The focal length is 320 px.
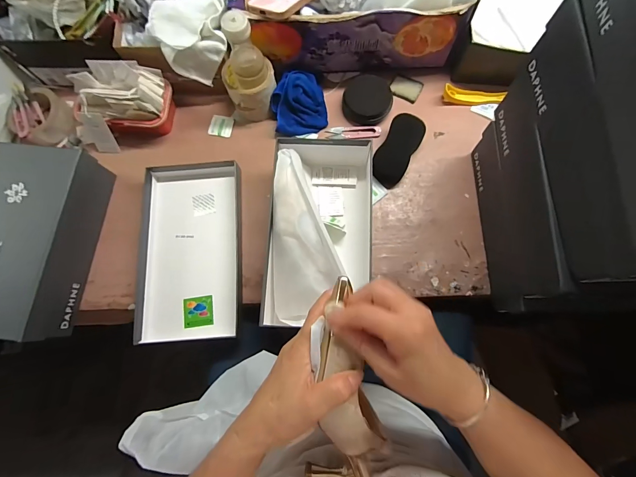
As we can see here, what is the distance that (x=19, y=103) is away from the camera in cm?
62.3

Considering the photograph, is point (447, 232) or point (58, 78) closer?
point (447, 232)

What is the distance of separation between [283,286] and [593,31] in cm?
46.1

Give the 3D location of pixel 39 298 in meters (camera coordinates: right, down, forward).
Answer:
(-0.410, 0.088, 0.490)

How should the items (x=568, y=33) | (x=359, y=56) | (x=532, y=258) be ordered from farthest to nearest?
(x=359, y=56), (x=532, y=258), (x=568, y=33)

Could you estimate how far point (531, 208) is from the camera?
0.411m

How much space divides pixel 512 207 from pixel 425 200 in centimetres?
14.9

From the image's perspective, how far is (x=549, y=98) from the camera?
0.373 metres

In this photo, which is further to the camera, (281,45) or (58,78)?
(58,78)

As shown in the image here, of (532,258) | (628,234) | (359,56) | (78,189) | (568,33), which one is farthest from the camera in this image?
(359,56)

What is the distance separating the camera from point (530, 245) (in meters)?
0.416

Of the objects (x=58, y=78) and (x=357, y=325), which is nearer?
(x=357, y=325)

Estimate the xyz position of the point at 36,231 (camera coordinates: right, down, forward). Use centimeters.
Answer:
(-42.8, -1.0, 50.6)

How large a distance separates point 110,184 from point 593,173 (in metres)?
0.722

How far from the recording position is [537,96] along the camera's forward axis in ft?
1.283

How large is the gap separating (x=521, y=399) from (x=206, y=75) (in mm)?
1033

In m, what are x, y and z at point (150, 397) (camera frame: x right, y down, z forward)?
(-0.604, 0.574, 1.196)

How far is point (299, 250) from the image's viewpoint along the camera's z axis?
488 mm

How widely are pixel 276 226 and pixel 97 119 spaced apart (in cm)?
38.6

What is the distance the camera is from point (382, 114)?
1.950ft

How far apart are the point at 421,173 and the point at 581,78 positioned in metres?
0.282

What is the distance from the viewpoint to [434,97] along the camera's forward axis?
24.47 inches

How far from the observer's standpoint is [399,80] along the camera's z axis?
0.634 meters
